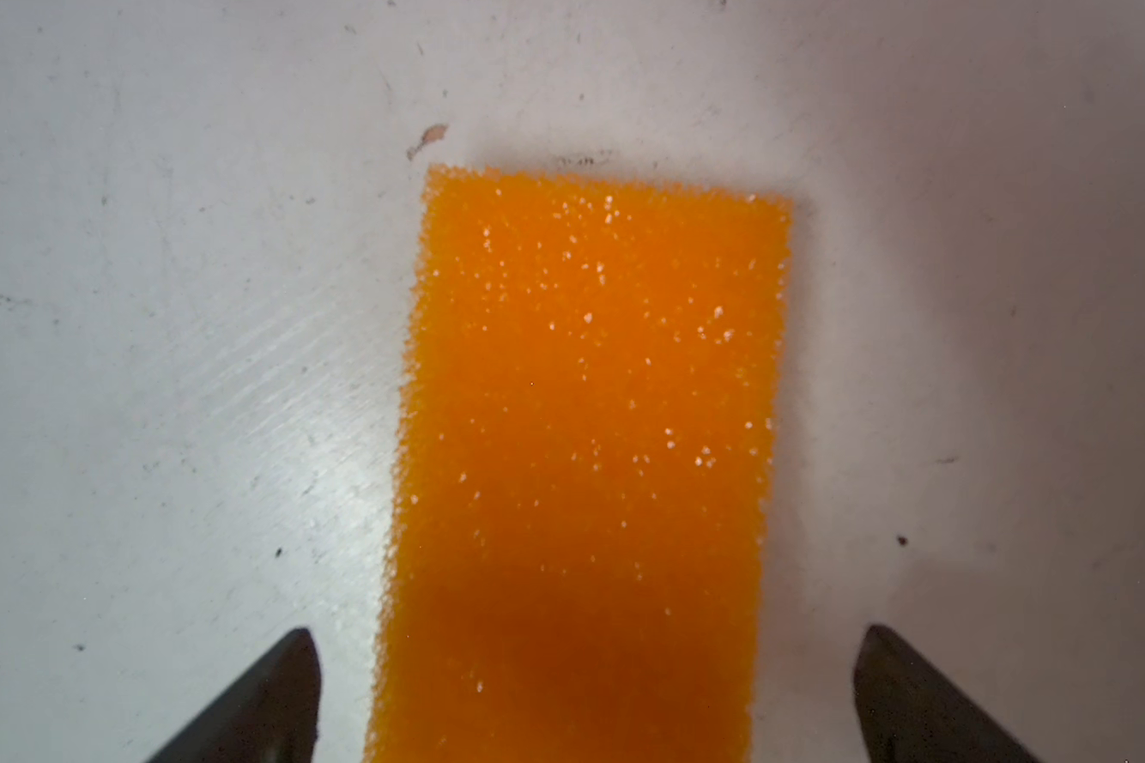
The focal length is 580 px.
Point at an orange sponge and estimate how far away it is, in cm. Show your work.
Position in the image: (597, 319)
Opposite edges: (397, 496), (762, 531)
Span in the image = √((762 - 397)² + (531 - 496)²) = 367 px
Real span ≈ 7.8 cm
Distance from the camera = focal length · real span / span in the image = 580 · 7.8 / 367 = 12.3 cm
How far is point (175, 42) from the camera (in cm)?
13.6
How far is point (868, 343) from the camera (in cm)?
12.2
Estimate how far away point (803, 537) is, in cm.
12.1
